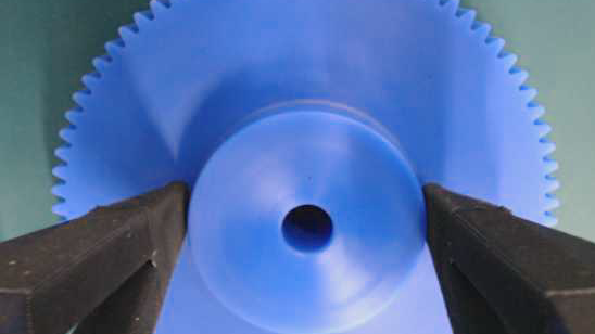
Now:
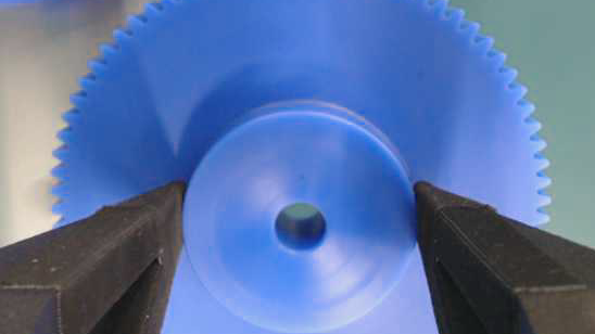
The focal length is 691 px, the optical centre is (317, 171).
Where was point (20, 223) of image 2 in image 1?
out of view
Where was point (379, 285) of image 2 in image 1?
moved
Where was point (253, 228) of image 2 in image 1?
moved
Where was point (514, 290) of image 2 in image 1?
on the gripper
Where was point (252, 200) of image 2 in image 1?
moved
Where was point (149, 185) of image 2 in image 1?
moved
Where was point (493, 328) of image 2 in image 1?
on the gripper
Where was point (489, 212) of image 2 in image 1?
on the gripper
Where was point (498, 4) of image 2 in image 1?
out of view
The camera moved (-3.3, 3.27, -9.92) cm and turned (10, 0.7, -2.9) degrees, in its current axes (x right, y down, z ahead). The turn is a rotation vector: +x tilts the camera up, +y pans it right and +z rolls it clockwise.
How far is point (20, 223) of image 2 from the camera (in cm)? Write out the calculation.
Same point in image 1: out of view, so can't triangulate
Depth by eye ~ 27.1 cm
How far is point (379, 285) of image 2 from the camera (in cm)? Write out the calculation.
Same point in image 1: it moved, so can't triangulate
Depth by eye ~ 16.3 cm
